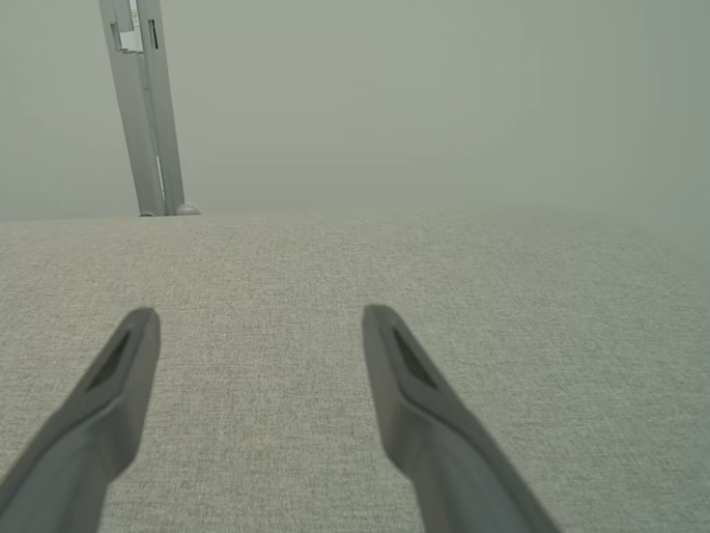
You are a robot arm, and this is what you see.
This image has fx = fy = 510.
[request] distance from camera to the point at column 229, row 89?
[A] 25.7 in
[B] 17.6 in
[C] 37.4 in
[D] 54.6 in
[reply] [A]
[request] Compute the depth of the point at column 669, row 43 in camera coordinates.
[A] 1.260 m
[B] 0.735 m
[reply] [B]
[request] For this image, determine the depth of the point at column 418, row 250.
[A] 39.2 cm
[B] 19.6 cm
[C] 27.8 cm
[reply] [A]
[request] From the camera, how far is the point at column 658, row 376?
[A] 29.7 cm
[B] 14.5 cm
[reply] [A]
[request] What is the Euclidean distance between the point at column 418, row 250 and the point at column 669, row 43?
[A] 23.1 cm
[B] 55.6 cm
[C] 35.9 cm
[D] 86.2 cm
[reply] [B]
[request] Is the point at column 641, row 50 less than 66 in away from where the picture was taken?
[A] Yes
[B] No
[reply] [A]
